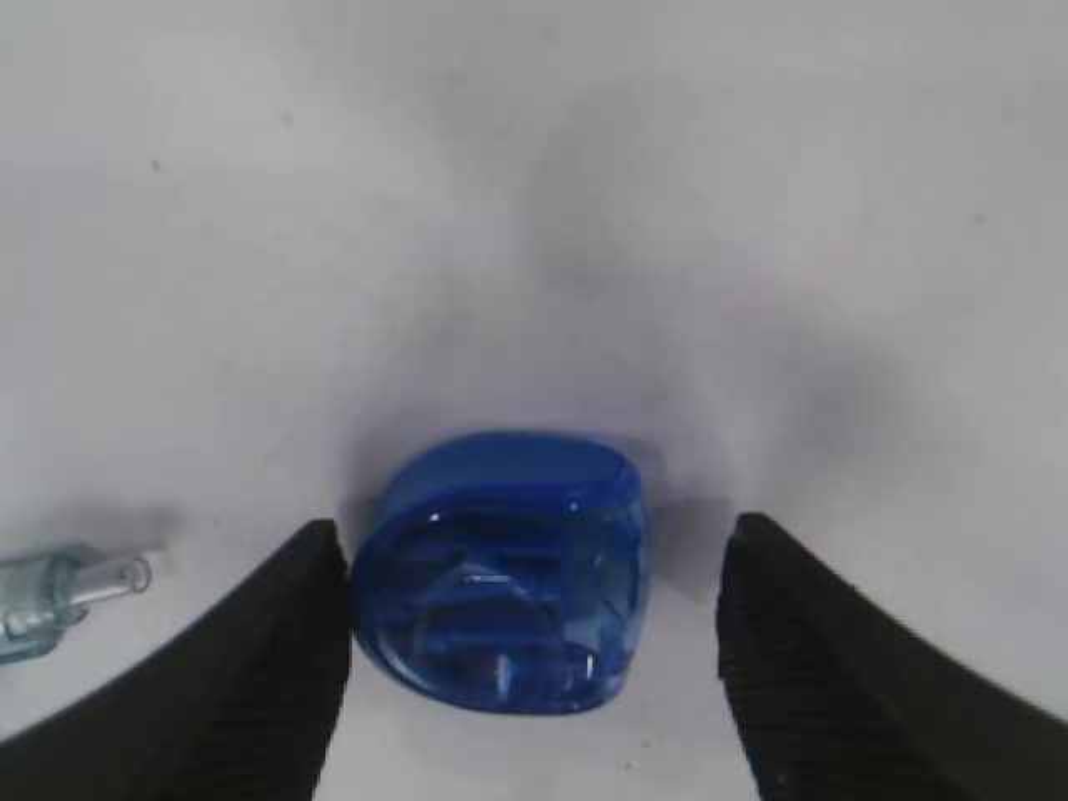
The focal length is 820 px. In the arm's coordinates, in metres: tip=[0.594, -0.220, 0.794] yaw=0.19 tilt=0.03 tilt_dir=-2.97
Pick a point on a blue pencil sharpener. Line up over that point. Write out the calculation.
Blue pencil sharpener: pixel (503, 573)
Where the gripper would land: (529, 539)
Error right in the picture ~ -0.003 m
Error up in the picture ~ 0.004 m
Picture right, in the arm's axes = (cos(yaw), sin(yaw)) = (cos(0.19), sin(0.19)) = (0.982, 0.189)
Picture up, in the arm's axes = (-sin(yaw), cos(yaw)) = (-0.189, 0.982)
Move = error right * picture right + error up * picture up = -0.003 * (0.982, 0.189) + 0.004 * (-0.189, 0.982) = (-0.004, 0.003) m
New position = tip + move = (0.594, -0.220) + (-0.004, 0.003) = (0.590, -0.217) m
Distance to move = sqrt((-0.004)**2 + 0.003**2) = 0.005 m
Lined up before moving (within 0.02 m)? 0.005 < 0.02, so yes
